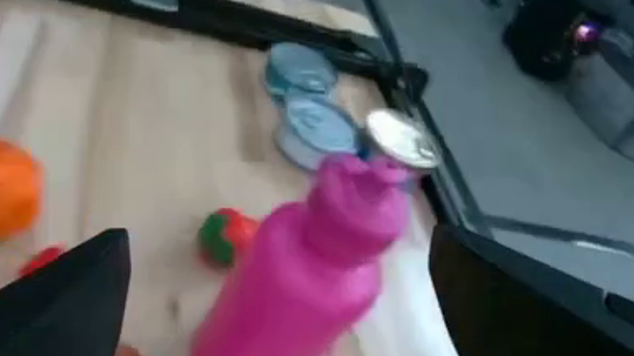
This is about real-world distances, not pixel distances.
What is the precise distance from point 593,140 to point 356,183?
330.9 centimetres

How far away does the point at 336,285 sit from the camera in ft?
0.870

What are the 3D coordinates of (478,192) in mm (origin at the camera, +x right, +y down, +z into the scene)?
(650, 55, 2340)

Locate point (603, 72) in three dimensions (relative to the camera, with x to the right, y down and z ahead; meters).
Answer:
(1.686, -0.634, 3.470)

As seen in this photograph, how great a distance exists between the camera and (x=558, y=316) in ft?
0.252

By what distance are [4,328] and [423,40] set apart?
131.52 inches

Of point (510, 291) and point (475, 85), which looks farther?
point (475, 85)

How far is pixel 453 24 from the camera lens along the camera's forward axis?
3.637 metres

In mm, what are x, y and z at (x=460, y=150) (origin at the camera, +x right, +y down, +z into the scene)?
(622, -124, 2516)

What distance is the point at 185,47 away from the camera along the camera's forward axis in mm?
605

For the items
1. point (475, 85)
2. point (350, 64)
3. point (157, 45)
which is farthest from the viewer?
point (475, 85)

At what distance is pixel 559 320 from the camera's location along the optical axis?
0.077 metres

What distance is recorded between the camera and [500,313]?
0.089 meters

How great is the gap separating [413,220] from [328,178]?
0.324 metres

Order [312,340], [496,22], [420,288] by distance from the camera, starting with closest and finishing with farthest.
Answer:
[312,340], [420,288], [496,22]

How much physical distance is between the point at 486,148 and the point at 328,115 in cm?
219.6

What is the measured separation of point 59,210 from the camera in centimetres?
38.5

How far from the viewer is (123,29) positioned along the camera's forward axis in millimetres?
579

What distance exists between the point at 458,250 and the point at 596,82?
150.50 inches

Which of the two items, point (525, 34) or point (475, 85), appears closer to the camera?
point (475, 85)

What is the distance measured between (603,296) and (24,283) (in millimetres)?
82

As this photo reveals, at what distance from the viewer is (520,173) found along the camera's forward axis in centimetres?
259.3
